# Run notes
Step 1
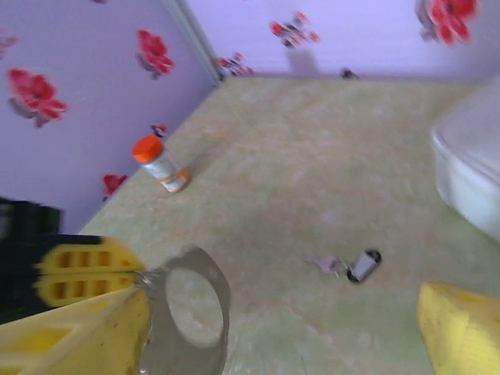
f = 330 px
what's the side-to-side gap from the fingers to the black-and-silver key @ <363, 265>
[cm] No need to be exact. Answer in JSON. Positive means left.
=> {"left_cm": -10}
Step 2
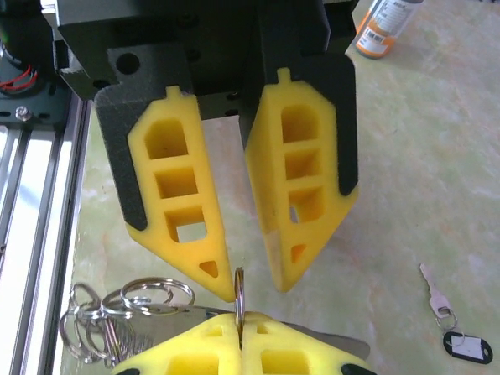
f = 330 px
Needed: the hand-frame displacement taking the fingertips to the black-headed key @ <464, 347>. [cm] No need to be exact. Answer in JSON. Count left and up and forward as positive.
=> {"left_cm": -21, "up_cm": -17, "forward_cm": 14}
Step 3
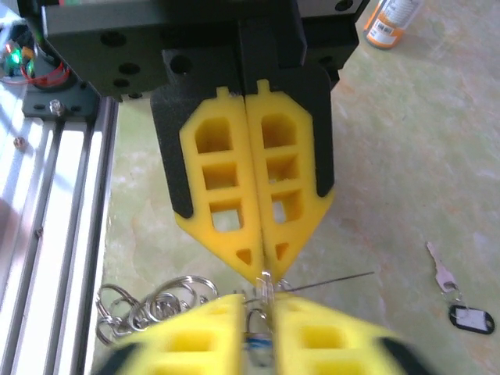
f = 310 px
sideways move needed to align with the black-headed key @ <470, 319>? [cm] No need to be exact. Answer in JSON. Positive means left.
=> {"left_cm": -21}
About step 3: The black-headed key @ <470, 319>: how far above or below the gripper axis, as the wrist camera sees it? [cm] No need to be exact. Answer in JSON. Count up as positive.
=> {"up_cm": -17}
